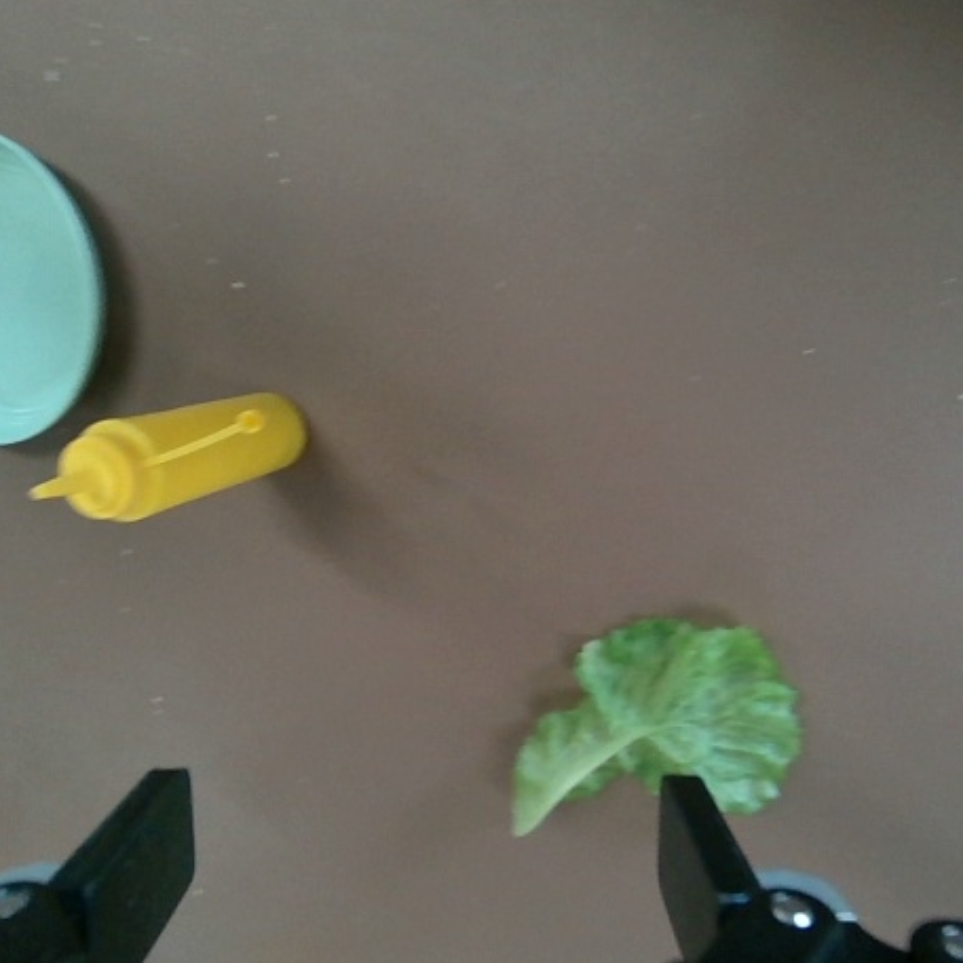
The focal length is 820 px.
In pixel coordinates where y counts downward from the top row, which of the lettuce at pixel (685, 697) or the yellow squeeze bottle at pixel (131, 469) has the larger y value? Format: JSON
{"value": "the lettuce"}
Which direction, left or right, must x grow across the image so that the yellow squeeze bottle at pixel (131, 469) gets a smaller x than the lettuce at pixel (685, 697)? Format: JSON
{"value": "right"}
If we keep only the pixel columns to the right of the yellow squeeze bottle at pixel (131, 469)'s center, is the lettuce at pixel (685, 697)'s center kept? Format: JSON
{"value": "yes"}
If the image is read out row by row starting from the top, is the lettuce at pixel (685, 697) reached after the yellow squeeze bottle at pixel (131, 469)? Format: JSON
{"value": "yes"}
